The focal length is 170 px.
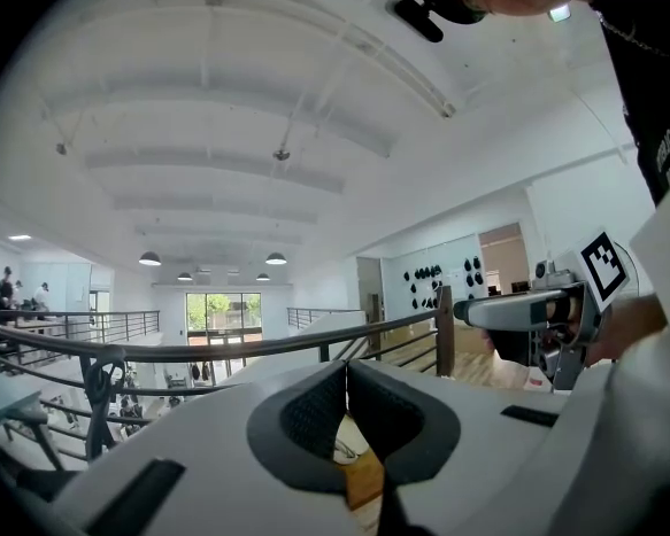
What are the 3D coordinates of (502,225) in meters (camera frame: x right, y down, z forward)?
(3.171, -0.858, 2.454)

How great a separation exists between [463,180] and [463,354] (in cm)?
288.6

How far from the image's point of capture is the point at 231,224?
15.075ft

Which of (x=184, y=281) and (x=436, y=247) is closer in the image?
(x=436, y=247)

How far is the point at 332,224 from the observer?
14.011 ft

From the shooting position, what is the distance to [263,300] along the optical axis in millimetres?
6088

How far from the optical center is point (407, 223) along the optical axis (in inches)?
95.94

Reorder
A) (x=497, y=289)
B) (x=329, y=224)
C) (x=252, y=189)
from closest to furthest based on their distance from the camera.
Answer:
(x=252, y=189) → (x=329, y=224) → (x=497, y=289)

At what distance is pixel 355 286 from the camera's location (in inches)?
162.22

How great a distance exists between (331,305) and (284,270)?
3.02 metres

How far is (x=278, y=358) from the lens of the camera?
6.918 feet

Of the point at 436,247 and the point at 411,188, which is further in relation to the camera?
the point at 436,247

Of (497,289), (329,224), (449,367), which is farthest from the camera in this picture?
(497,289)

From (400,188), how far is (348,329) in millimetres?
2363

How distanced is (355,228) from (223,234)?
3.93 m

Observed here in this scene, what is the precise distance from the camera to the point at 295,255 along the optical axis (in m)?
6.53

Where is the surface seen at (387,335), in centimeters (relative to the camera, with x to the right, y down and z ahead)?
(143.7, 185.3, 439.6)

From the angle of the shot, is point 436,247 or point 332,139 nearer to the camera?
point 332,139

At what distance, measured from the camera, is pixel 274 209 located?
4373 millimetres

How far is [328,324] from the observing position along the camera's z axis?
257.8 cm

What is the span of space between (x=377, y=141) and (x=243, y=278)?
5.83 m

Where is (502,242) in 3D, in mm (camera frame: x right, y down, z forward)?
(6251, -1036, 4887)

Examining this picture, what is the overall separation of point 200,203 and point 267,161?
6.864ft
